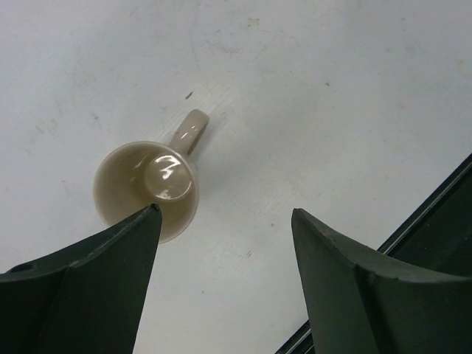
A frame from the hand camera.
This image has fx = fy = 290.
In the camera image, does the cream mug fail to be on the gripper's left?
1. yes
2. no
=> 2
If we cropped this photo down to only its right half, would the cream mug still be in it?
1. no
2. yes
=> 1
